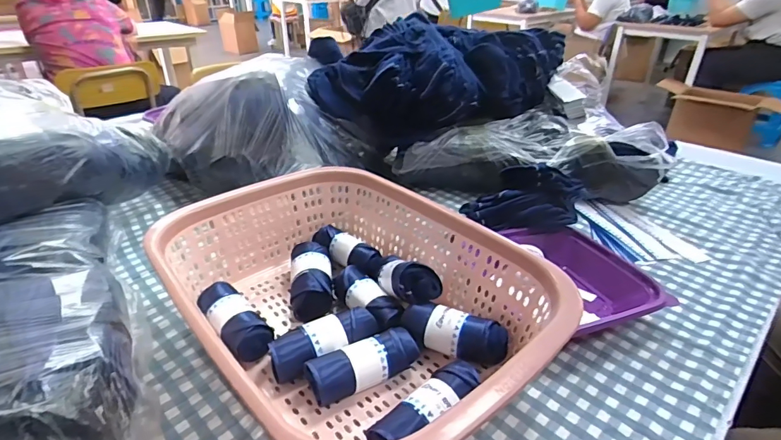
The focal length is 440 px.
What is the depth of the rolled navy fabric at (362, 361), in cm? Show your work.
Edges: (310, 386), (415, 341)
True span: about 10.2 cm
Span in pixels = sqrt((415 - 310)^2 + (386 - 341)^2) = 114 px
Depth = focal length * true span / span in pixels = 440 * 10.2 / 114 = 39.4 cm
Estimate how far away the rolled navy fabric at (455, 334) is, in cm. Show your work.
Edges: (401, 317), (508, 349)
True span: about 10.6 cm
Span in pixels = sqrt((508 - 401)^2 + (349 - 317)^2) = 112 px
Depth = focal length * true span / span in pixels = 440 * 10.6 / 112 = 41.6 cm
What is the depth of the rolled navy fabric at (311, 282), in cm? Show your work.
Edges: (307, 241), (312, 320)
True span: about 9.0 cm
Span in pixels = sqrt((312 - 307)^2 + (320 - 241)^2) = 79 px
Depth = focal length * true span / span in pixels = 440 * 9.0 / 79 = 50.1 cm
